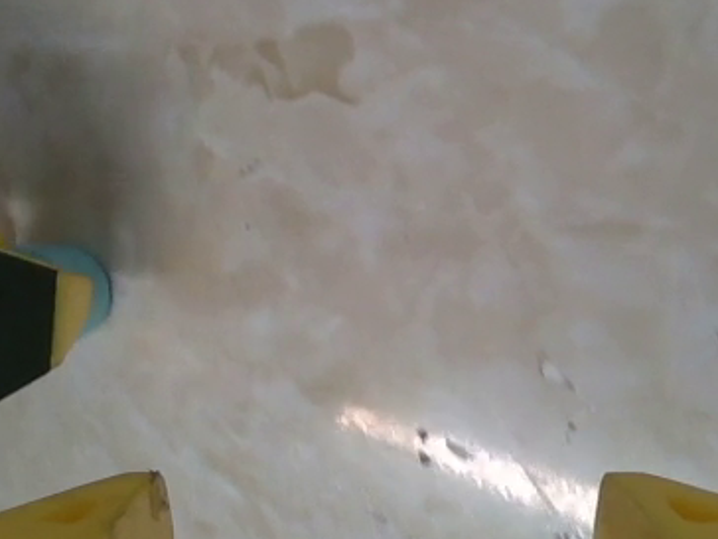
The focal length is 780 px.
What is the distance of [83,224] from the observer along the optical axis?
327 mm

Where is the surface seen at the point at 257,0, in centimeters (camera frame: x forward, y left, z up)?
(26.6, 3.5, 9.4)

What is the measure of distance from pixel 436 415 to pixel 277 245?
0.267 ft

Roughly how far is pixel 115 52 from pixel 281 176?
0.093 meters

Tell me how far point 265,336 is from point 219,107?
0.280 ft

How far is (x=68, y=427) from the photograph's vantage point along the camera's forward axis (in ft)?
1.159

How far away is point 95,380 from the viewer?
0.338 meters

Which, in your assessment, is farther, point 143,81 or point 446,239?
point 143,81

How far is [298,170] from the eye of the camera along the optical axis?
269mm

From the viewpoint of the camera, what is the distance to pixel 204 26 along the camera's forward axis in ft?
0.916

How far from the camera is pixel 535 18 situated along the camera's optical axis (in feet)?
0.718

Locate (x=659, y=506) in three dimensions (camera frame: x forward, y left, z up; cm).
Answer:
(8.0, -3.1, -2.4)

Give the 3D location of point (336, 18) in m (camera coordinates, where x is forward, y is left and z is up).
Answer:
(0.251, 0.007, 0.083)

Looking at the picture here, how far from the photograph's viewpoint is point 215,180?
0.288 metres

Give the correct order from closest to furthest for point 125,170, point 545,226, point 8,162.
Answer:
point 545,226 < point 125,170 < point 8,162

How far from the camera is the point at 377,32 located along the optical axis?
245 millimetres

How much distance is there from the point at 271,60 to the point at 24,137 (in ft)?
0.448

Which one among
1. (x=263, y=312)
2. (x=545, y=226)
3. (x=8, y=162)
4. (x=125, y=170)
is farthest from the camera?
(x=8, y=162)

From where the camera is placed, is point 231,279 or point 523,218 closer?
point 523,218

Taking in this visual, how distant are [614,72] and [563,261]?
5.6 centimetres

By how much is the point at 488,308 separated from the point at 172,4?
16.2 cm

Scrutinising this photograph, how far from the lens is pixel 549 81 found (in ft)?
0.722

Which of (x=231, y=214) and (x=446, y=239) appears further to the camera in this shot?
(x=231, y=214)
